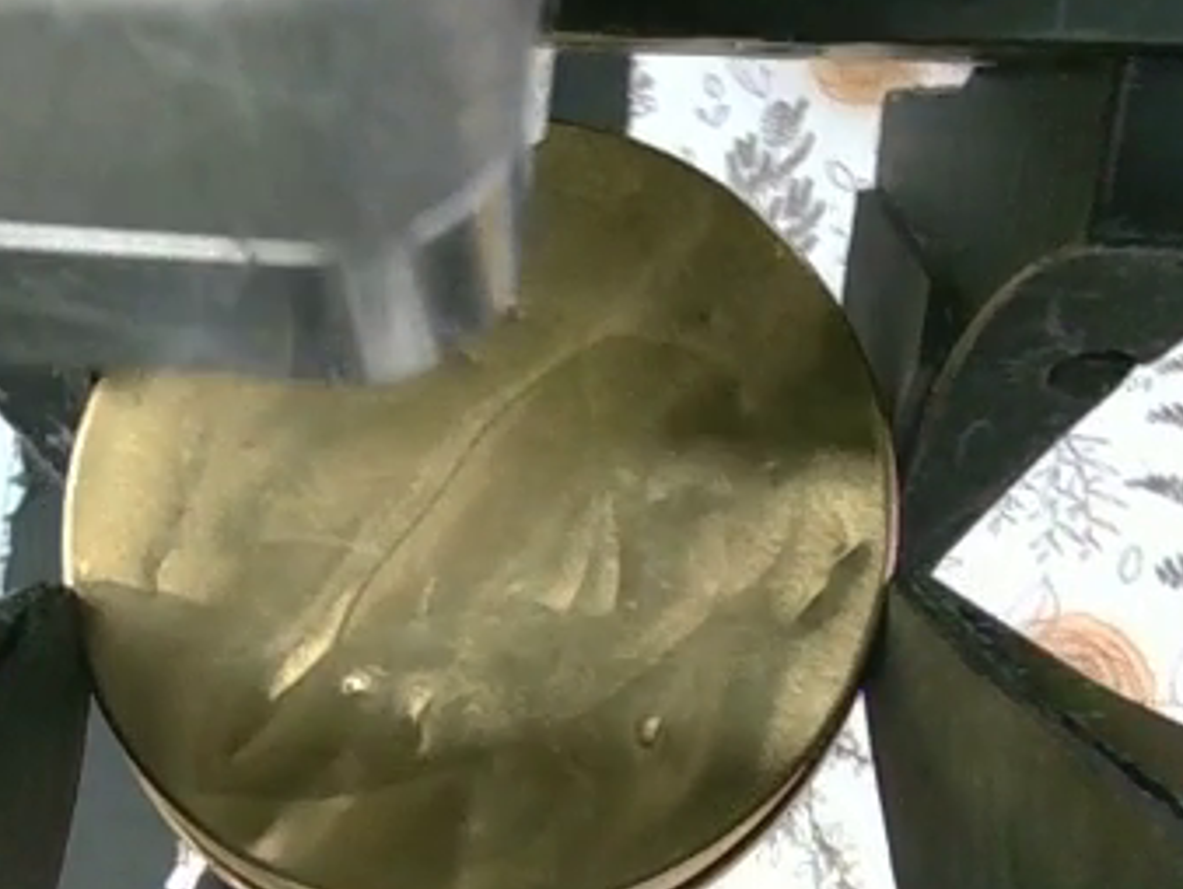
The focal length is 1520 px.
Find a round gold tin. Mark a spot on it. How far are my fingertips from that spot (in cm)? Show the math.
Where the fingertips would meet: at (471, 610), depth ≈ 14.9 cm
Round gold tin: at (481, 596), depth ≈ 14.3 cm
Forward = object depth - fingertip depth = 14.3 - 14.9 = -0.6 cm
Right of the fingertips ≈ 0.1 cm
Down from the fingertips ≈ -0.2 cm
Total distance = √(forward² + right² + down²) = √((-0.6)² + 0.1² + (-0.2)²) = 0.6 cm
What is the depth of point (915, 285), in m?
0.14
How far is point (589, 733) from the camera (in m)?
0.14
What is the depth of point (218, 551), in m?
0.15
